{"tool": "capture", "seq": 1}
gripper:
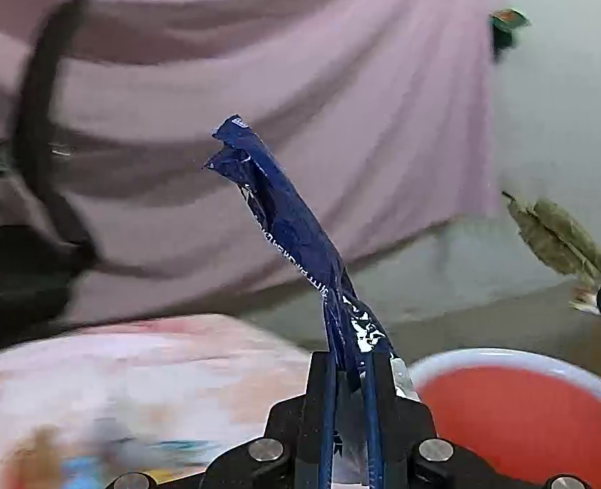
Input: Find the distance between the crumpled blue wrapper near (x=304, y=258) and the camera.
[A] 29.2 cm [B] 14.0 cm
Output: B
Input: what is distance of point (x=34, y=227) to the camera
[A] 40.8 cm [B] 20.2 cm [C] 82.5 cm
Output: C
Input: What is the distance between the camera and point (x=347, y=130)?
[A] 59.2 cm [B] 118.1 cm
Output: B
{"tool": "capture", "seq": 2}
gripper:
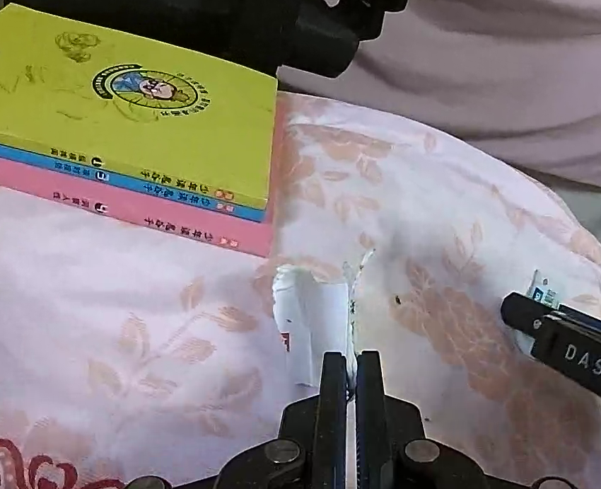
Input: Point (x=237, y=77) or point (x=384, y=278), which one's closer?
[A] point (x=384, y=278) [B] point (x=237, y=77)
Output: A
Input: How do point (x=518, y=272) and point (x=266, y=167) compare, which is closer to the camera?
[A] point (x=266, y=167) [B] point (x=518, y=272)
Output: A
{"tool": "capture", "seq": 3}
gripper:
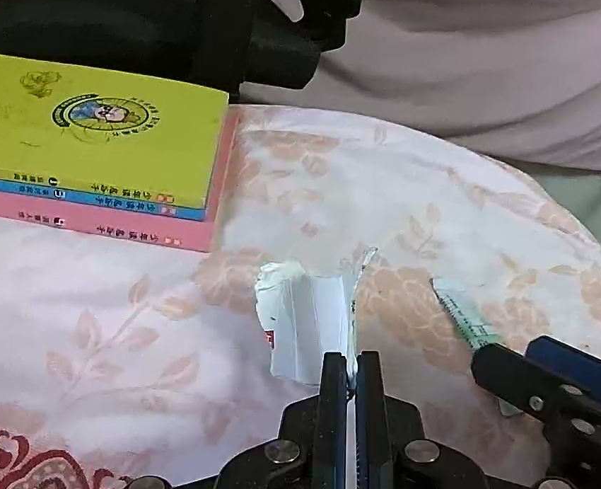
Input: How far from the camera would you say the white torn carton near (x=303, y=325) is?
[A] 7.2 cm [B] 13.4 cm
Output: B
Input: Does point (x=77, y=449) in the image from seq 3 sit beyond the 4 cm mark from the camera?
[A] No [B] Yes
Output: B
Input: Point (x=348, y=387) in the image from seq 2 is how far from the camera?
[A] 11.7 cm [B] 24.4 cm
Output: A
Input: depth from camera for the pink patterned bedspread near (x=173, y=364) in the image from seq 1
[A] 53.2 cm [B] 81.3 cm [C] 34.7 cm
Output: C
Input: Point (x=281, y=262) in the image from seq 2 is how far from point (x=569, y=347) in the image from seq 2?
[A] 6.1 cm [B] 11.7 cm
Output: B
